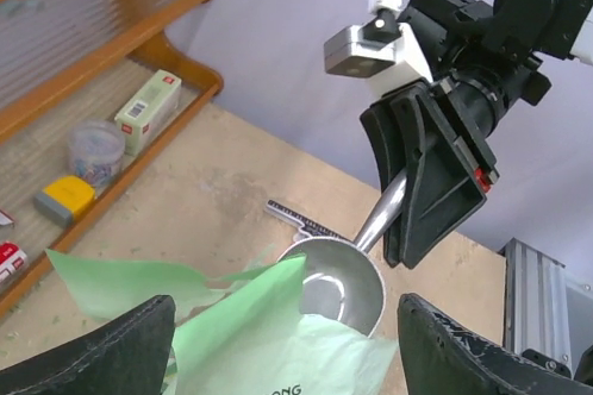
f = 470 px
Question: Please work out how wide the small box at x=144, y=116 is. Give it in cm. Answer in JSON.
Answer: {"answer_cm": 5.9}

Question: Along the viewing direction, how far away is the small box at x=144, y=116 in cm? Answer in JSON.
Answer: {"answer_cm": 56.4}

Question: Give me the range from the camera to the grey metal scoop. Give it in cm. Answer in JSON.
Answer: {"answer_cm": 34.7}

